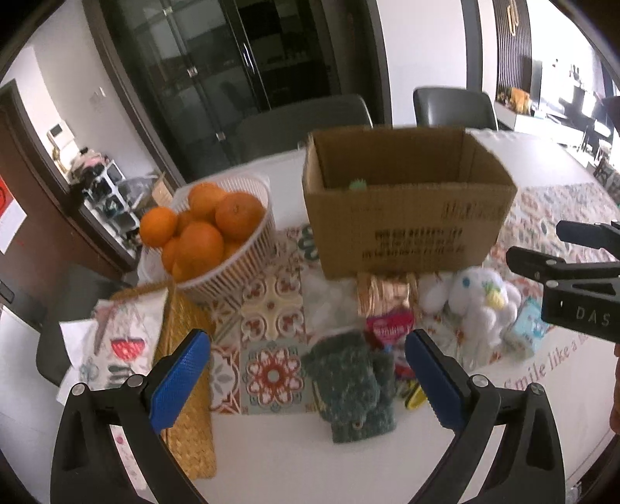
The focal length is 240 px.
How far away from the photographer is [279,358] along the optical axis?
28.0cm

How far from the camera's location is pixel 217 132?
4.282ft

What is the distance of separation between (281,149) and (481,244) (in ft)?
1.745

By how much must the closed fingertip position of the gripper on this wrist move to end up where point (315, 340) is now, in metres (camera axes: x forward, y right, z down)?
(0.155, 0.010, 0.061)

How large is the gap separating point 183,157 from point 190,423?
1.684 m

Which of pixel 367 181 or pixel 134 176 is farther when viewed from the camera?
pixel 134 176

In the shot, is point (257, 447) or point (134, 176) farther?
point (134, 176)

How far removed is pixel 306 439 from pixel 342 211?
249 mm

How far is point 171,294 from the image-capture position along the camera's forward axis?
0.257 meters

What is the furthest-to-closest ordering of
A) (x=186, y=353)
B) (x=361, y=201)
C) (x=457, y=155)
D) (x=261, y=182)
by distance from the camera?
1. (x=261, y=182)
2. (x=457, y=155)
3. (x=361, y=201)
4. (x=186, y=353)

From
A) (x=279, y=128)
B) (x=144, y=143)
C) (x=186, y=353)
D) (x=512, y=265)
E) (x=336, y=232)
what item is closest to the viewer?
(x=186, y=353)

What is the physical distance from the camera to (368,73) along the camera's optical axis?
1.114 metres

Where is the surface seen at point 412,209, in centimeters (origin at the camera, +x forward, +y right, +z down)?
(20.9, 10.1, -5.2)

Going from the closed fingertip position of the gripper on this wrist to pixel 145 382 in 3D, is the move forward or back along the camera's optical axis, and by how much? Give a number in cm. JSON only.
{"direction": "back", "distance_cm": 6.7}

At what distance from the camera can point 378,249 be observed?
26.4 centimetres

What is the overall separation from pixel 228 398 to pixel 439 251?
32.0 centimetres

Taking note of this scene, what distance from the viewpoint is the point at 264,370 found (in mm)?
275

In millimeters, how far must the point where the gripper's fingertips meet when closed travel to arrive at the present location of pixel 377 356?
131

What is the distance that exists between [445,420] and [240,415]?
0.261 meters

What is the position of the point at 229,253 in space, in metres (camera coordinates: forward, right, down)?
(0.309, -0.105, -0.014)

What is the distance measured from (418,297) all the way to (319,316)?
0.423 ft

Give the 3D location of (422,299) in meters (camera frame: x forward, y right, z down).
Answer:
(0.259, 0.137, 0.043)

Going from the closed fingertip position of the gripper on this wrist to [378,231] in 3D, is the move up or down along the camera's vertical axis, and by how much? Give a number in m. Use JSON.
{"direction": "up", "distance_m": 0.068}

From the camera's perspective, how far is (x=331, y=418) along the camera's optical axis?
0.648 ft

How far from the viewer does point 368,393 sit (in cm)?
20.2

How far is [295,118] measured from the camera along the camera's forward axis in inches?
21.39
